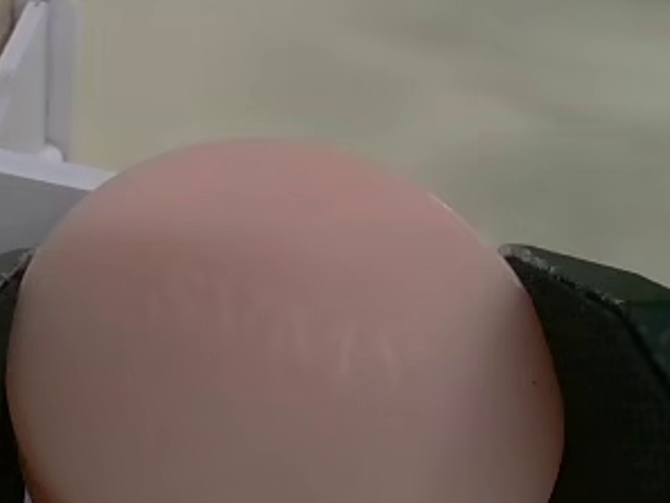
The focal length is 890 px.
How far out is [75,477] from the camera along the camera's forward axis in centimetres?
7.5

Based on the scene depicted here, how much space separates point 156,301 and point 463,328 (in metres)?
0.030

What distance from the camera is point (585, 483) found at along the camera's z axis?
0.086 m

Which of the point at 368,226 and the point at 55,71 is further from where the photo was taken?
the point at 55,71

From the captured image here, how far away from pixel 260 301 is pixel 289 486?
0.059 ft

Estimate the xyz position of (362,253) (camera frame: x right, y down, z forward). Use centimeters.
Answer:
(0.2, 0.0, 9.2)

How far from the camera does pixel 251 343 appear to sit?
84mm

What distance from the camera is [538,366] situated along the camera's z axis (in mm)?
91

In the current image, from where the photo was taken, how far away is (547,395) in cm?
9.0

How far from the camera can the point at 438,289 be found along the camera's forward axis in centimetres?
9.2

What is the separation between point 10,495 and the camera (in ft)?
0.275

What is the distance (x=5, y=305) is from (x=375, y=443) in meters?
0.038

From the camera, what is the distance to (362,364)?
85 millimetres

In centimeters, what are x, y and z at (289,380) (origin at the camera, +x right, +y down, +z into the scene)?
(-0.4, 1.2, 8.3)

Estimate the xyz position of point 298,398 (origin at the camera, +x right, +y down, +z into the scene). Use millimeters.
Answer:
(-3, 13, 82)

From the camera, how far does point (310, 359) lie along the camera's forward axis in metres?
0.084

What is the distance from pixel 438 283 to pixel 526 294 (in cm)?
1.0

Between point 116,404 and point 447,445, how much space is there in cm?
3.0
